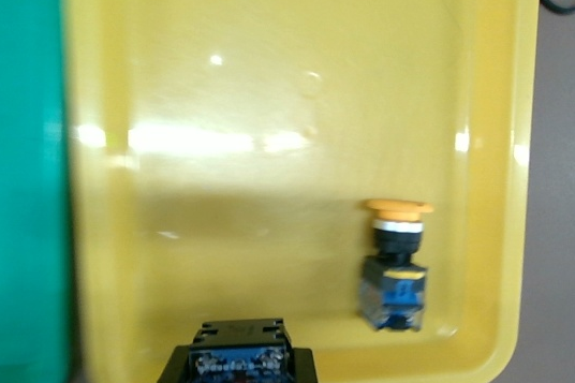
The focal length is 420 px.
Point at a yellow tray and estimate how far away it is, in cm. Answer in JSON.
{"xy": [252, 99], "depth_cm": 25.2}
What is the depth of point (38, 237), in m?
0.243
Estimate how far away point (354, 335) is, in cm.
28.1
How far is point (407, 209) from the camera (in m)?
0.249
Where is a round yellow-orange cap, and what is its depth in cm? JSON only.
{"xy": [391, 209], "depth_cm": 25.2}
